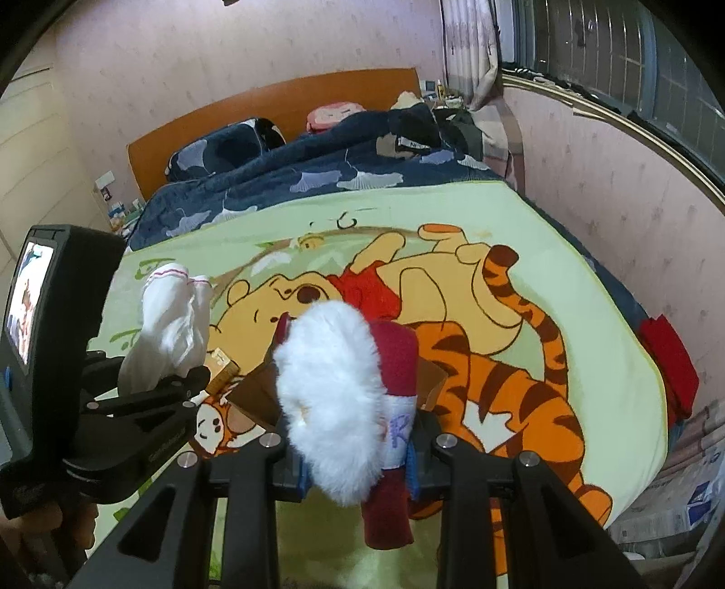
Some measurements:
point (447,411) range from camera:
42.7 cm
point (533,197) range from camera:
122.5 cm
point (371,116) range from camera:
121.3 cm
